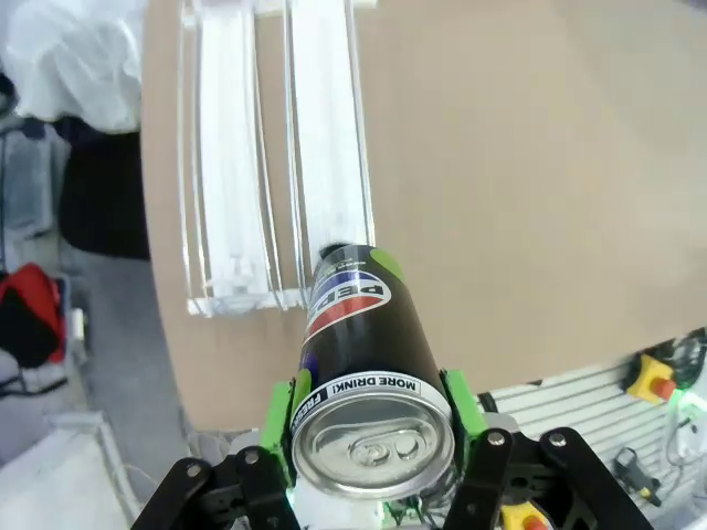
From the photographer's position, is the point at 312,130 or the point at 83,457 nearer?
the point at 312,130

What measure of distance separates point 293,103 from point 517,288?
1.150 feet

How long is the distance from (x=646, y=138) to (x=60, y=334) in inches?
66.11

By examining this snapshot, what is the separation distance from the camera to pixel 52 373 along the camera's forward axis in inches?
46.26

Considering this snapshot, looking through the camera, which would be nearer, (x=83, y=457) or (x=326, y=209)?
(x=326, y=209)

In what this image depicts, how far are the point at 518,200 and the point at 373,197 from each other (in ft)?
0.589

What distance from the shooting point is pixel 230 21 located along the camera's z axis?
421 millimetres

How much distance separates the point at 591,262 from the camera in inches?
18.54

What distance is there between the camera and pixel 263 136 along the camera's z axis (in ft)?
1.436

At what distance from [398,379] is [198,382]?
0.418 m

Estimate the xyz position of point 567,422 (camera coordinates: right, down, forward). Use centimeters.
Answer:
(39.2, 27.7, 63.2)

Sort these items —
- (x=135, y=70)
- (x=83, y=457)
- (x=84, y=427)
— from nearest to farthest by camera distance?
(x=135, y=70)
(x=83, y=457)
(x=84, y=427)

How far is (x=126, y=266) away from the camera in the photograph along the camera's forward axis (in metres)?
1.333

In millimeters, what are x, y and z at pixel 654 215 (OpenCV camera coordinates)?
(441, -82, 470)

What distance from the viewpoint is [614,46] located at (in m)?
0.444

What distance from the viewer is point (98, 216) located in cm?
90.6

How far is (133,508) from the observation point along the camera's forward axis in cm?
133.0
